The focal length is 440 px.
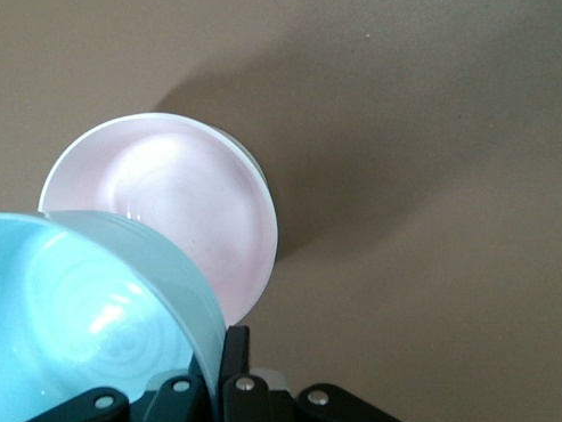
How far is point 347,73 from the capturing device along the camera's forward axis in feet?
0.780

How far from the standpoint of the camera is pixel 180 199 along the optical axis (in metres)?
0.252

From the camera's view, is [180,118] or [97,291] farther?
[180,118]

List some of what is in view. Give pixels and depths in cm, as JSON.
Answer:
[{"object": "white bowl", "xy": [253, 157], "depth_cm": 25.4}, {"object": "blue bowl", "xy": [47, 325], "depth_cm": 18.6}, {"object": "pink bowl", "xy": [165, 204], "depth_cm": 25.4}]

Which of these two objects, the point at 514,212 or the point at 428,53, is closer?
the point at 428,53

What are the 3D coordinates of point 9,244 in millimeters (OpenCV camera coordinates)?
(-107, 13, 168)

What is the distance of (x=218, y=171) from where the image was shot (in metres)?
0.245

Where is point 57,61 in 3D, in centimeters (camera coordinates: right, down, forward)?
(-13.7, -9.2, 25.7)

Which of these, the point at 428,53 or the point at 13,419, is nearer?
the point at 13,419

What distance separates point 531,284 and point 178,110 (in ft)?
0.743

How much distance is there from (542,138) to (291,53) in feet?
0.453

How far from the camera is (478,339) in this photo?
0.276 m

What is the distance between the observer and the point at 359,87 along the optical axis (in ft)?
0.784

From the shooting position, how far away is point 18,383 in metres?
0.181

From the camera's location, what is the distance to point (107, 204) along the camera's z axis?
0.254 m

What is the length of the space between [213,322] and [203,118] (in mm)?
143

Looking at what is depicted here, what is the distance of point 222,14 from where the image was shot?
236mm

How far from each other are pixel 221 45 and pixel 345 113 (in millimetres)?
79
